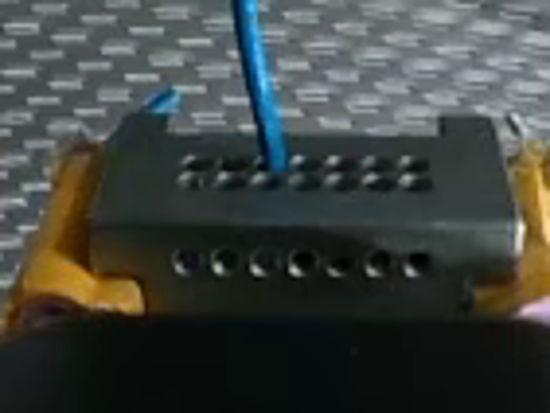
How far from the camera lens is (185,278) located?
11.9 cm

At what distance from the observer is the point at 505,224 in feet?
0.376

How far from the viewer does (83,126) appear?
489 millimetres

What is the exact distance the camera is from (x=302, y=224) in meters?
0.115

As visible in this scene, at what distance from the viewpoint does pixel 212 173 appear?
4.81 inches

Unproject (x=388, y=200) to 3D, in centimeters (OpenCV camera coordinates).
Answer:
(1.1, -0.1, 11.8)

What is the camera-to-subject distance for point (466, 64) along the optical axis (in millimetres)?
451

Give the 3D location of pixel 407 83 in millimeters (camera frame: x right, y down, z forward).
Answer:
(52, -49, 458)

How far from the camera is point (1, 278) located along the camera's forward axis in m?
0.528

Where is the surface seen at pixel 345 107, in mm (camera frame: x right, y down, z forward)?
(28, -40, 467)

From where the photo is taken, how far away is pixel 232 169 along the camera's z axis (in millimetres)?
123

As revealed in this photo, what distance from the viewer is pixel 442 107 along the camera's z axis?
0.461 m
